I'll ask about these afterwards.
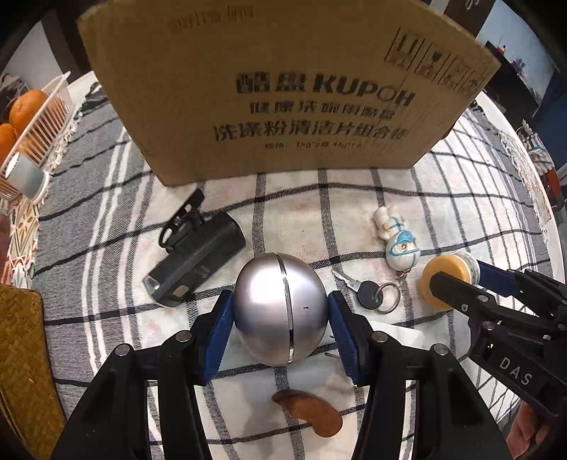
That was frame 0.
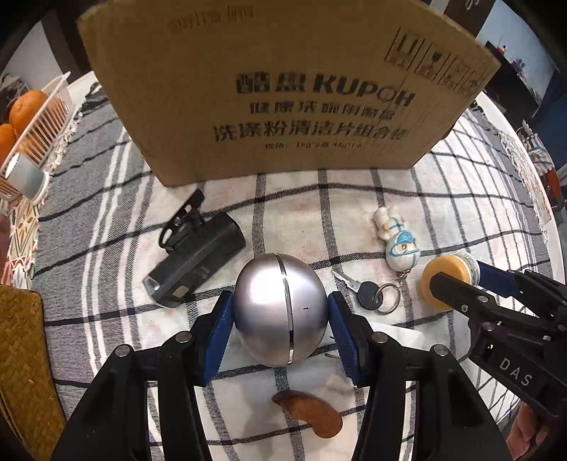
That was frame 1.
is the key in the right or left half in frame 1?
right

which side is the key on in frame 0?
right

